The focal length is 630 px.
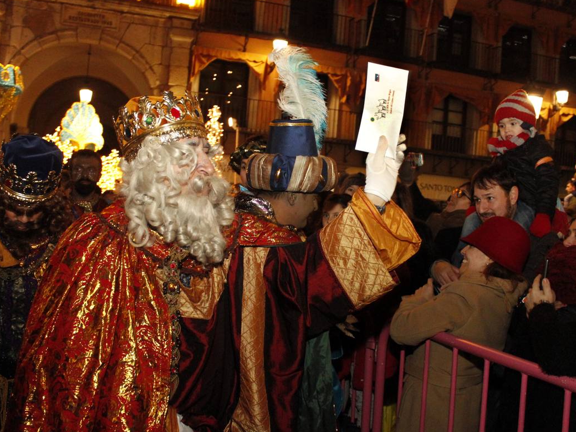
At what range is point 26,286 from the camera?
10.9 ft

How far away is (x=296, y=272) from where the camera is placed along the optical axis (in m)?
2.57

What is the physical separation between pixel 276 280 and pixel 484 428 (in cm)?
137

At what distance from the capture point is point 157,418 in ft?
7.71

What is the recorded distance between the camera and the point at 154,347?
95.0 inches

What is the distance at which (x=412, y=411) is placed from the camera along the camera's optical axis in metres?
3.47

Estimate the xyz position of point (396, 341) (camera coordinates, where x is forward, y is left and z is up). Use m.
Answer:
(3.47, -0.60, -0.70)

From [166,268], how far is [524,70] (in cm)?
2423

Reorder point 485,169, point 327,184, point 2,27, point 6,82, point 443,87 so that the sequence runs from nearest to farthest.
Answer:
point 327,184 < point 485,169 < point 6,82 < point 2,27 < point 443,87

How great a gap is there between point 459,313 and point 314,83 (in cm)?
143

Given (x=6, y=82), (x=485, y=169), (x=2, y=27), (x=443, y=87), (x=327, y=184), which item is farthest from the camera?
(x=443, y=87)

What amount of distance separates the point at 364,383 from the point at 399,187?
5.10 ft

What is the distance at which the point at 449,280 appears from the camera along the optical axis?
3.91 m

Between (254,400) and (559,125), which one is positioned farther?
(559,125)

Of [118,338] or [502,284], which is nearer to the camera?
[118,338]

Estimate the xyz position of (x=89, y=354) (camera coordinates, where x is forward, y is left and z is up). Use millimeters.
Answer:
(2361, 741, -519)

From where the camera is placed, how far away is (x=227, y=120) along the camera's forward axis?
1979cm

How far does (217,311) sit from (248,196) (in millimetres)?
846

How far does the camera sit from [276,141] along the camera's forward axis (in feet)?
10.1

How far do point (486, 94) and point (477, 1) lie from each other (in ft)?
11.3

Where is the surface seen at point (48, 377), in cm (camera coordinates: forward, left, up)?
(235, 89, -60)

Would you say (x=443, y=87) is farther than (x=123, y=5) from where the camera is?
Yes

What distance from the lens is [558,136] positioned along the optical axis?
25.0 meters
